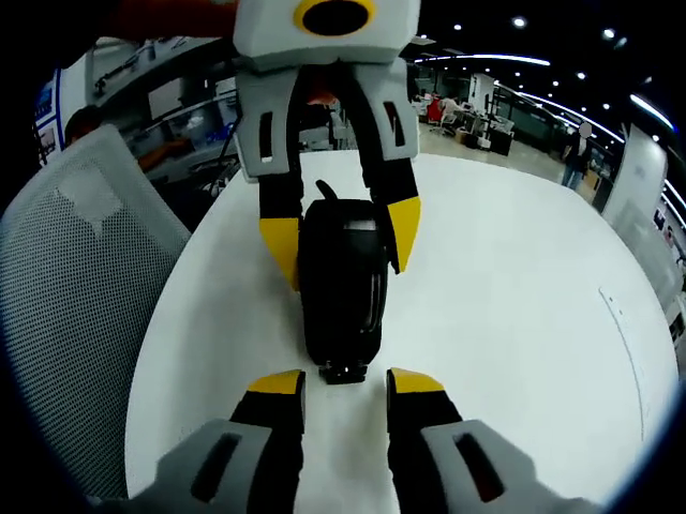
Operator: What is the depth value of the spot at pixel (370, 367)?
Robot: 5.5 inches
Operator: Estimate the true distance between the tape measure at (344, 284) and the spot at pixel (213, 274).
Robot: 6.1 inches
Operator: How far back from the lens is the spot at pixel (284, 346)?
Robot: 5.8 inches
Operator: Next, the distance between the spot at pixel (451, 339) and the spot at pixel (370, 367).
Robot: 2.6 inches
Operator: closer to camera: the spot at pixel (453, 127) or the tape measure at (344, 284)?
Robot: the tape measure at (344, 284)
